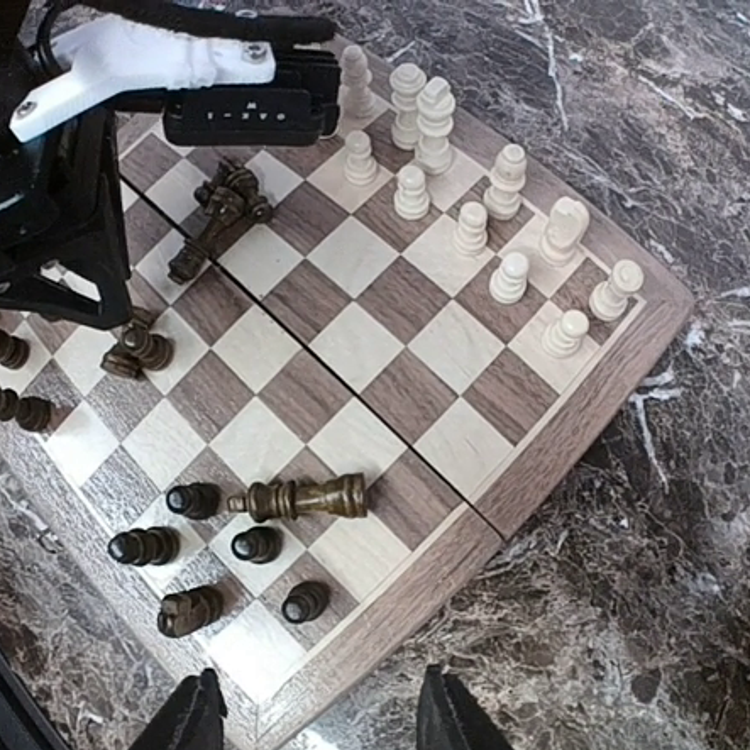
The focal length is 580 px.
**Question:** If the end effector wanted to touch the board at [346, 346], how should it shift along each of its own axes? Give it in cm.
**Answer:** 1.1 centimetres to the right / 0.5 centimetres up / 16.9 centimetres forward.

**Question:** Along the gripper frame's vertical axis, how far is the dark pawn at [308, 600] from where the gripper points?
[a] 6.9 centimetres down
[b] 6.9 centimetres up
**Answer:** a

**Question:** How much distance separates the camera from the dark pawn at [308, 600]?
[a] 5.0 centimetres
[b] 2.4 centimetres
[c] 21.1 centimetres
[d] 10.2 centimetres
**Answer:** c

